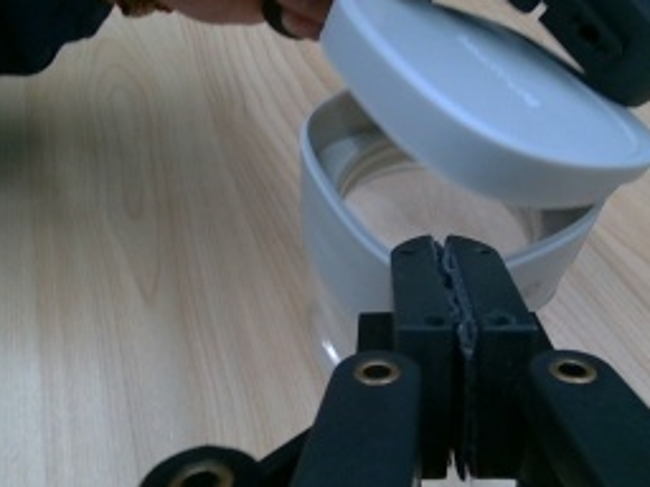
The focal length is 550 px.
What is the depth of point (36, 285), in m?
0.228
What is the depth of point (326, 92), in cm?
33.1
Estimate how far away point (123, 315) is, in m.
0.224
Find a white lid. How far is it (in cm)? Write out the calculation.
Pixel: (465, 92)
Edge pixels: (325, 24), (626, 182)
Size in pixels = √((626 - 325)² + (182 - 24)²) = 340 px
Real size ≈ 8.3 cm
Depth = focal length × real size / size in pixels = 550 × 8.3 / 340 = 13.4 cm
